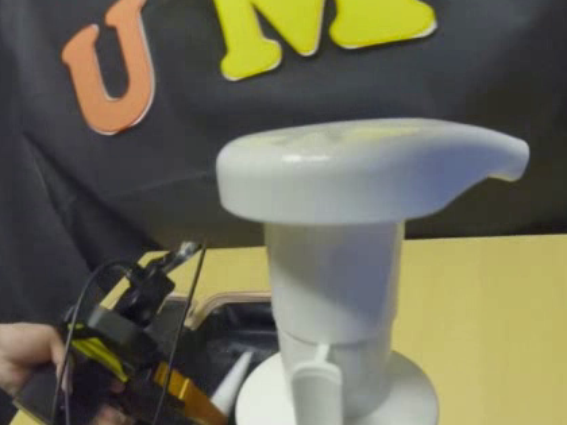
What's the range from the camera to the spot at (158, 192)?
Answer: 33.6 in.
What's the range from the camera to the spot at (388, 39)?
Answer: 25.0 in.
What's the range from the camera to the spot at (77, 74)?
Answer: 29.7 in.
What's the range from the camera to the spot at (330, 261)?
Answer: 2.5 in.
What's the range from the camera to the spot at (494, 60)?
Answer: 22.9 in.
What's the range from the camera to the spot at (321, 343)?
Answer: 2.7 in.
